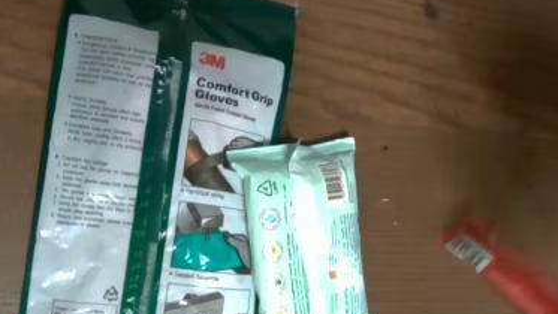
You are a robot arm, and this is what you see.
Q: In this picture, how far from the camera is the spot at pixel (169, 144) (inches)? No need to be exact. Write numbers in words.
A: eleven inches
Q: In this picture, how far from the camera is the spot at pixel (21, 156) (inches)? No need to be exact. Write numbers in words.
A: ten inches
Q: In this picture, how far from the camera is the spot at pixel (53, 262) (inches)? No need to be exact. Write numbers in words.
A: ten inches
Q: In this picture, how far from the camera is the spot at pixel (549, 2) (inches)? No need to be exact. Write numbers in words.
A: sixteen inches
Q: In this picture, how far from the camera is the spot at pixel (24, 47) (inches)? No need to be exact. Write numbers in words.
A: ten inches
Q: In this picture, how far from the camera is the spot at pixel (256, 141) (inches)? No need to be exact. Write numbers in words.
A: twelve inches
